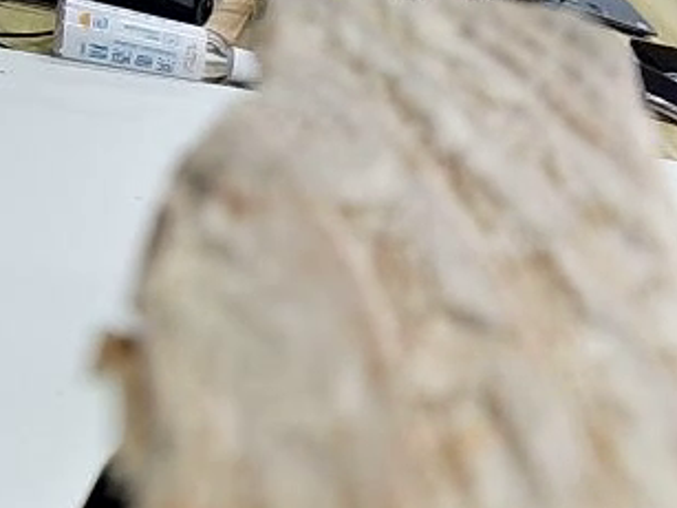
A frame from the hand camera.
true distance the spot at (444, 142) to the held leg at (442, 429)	3.4 centimeters.
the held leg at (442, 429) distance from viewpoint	5.5 centimeters.
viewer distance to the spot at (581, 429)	5.6 centimeters.
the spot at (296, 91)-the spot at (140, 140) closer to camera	The spot at (296, 91).
